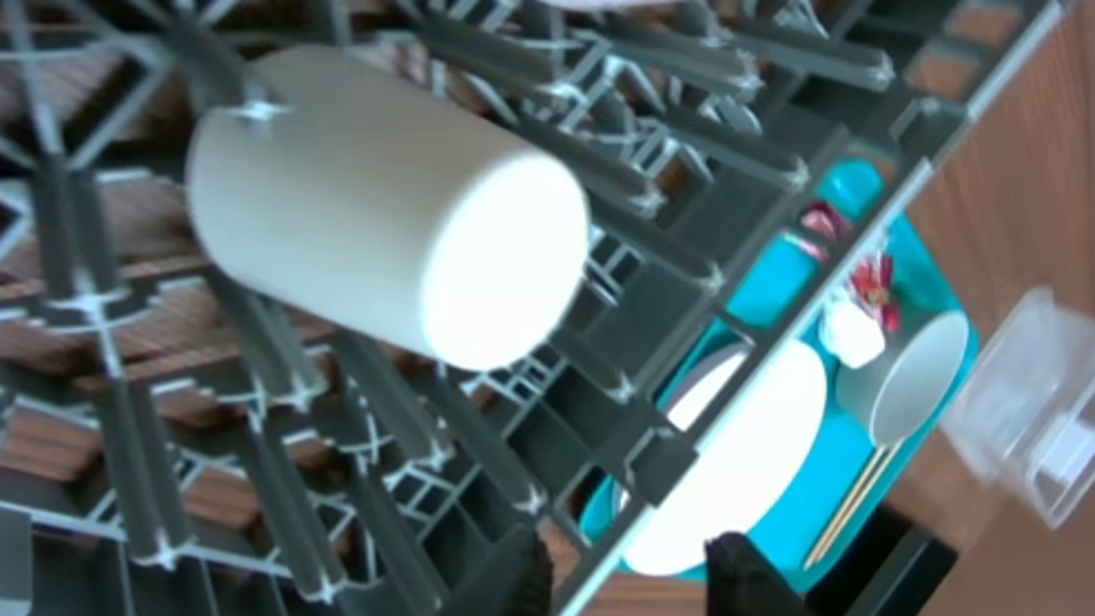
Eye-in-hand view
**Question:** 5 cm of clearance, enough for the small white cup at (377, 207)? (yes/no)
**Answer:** no

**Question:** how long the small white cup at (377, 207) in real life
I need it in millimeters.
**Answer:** I'd say 104 mm.

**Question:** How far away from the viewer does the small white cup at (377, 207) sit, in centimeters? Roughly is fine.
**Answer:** It's about 16 cm away.

